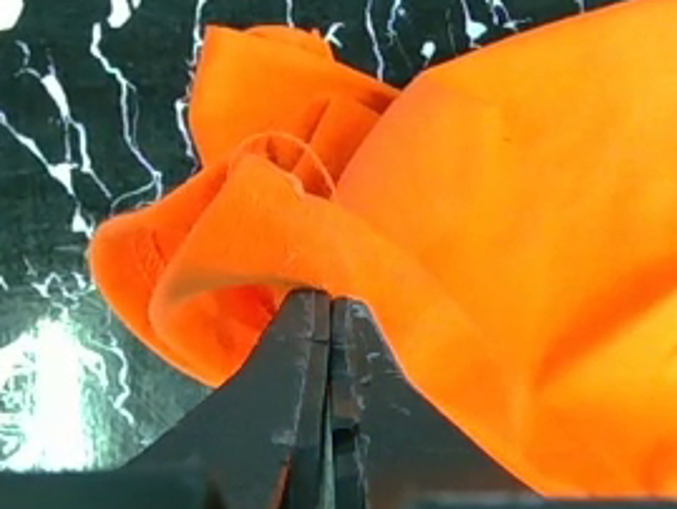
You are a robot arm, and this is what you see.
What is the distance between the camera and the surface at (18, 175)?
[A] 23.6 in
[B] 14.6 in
B
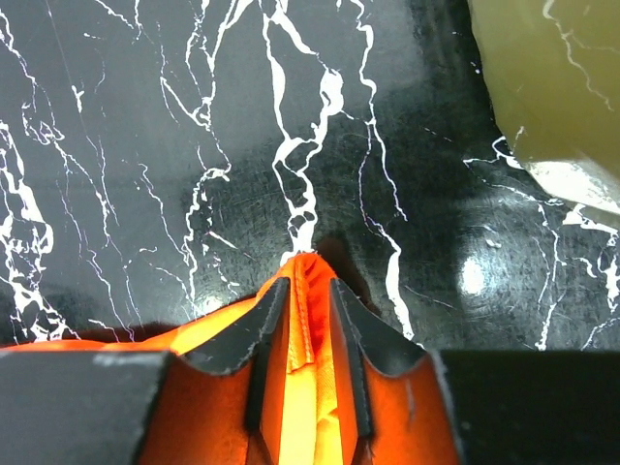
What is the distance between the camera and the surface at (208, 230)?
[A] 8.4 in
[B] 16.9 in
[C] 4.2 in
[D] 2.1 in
A
